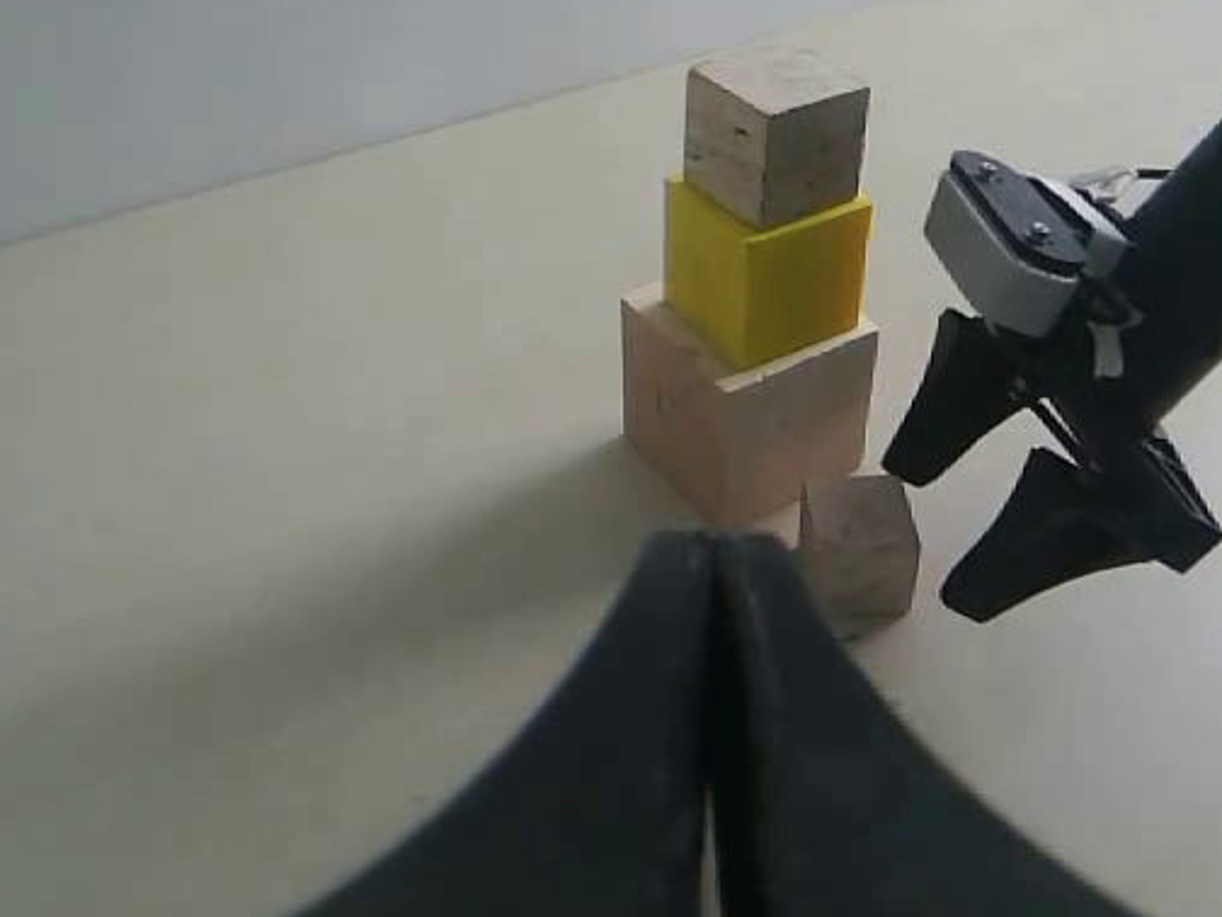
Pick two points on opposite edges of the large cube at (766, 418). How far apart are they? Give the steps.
Physical span: about 11.0 cm
Edges: (623, 393), (864, 436)
Span in pixels = sqrt((864 - 623)^2 + (436 - 393)^2) = 245 px
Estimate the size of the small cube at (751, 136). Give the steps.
Physical span: about 6.7 cm
Edges: (687, 134), (864, 141)
Span in pixels = sqrt((864 - 687)^2 + (141 - 134)^2) = 177 px
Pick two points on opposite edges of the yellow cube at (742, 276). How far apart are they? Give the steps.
Physical span: about 8.1 cm
Edges: (666, 268), (861, 289)
Span in pixels = sqrt((861 - 666)^2 + (289 - 268)^2) = 196 px
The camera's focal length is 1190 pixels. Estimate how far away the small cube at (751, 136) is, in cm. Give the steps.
Distance from the camera = focal length * physical span / span in pixels = 1190 * 6.7 / 177 = 45.0 cm
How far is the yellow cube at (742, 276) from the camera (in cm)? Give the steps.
Distance from the camera = focal length * physical span / span in pixels = 1190 * 8.1 / 196 = 49.2 cm
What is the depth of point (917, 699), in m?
0.442
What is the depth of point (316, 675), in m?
0.447
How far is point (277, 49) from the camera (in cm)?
71.4
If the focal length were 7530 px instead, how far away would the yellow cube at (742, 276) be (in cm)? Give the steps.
Distance from the camera = focal length * physical span / span in pixels = 7530 * 8.1 / 196 = 311.2 cm
